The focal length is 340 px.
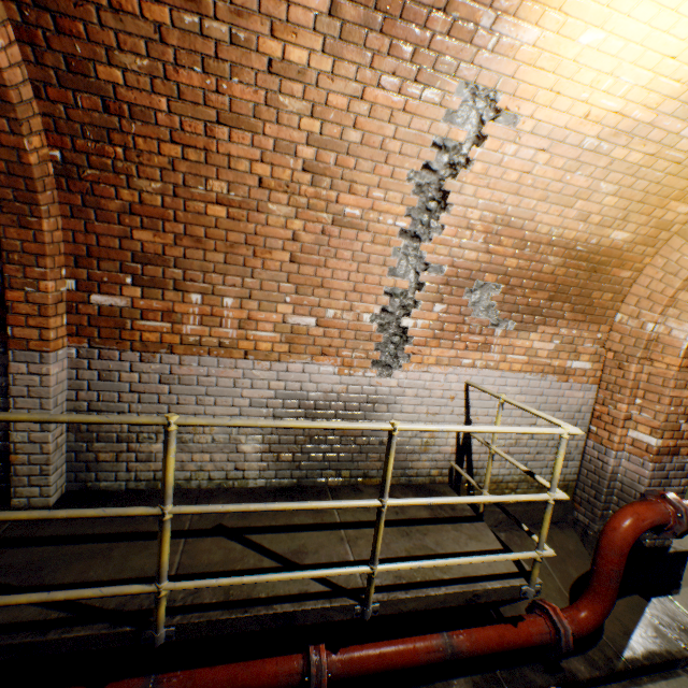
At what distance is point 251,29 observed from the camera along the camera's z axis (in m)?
2.01

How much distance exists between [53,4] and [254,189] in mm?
1368

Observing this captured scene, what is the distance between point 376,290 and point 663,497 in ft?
10.1

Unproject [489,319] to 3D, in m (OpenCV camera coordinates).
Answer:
(1.56, -0.26, 3.70)

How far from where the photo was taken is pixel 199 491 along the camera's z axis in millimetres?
3238

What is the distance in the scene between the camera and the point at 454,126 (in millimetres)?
2551

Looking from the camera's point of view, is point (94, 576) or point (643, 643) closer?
point (94, 576)

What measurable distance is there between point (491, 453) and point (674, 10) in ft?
10.7

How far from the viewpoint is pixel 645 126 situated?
2.63 m

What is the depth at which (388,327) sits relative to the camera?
11.3 feet

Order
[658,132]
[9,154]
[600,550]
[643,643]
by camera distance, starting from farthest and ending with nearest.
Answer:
1. [643,643]
2. [600,550]
3. [658,132]
4. [9,154]

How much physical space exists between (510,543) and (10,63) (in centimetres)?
578

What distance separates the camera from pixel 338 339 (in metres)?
3.35

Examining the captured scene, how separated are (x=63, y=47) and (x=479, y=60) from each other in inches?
99.3

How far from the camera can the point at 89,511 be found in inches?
68.9

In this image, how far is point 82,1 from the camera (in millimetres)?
1873

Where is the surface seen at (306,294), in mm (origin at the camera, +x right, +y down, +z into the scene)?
(-342, -461, 3174)

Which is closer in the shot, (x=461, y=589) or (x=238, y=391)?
(x=461, y=589)

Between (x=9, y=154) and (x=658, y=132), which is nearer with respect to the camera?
(x=9, y=154)

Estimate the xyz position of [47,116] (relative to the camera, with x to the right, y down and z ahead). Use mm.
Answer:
(-1935, -1486, 2248)

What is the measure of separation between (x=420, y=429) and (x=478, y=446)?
2265mm

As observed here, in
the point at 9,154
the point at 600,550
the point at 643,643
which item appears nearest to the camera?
the point at 9,154

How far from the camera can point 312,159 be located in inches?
104
